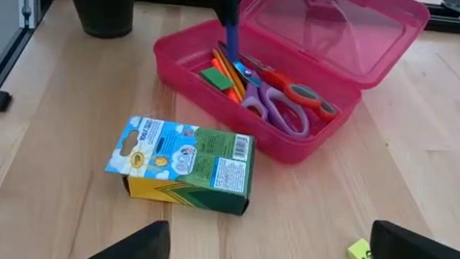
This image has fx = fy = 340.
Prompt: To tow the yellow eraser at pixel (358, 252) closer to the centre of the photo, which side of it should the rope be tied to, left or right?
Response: left

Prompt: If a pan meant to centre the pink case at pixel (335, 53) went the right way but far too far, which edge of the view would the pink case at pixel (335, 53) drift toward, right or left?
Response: left

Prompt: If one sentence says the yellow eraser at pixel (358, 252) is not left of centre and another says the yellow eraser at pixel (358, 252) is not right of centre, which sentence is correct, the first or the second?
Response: the first

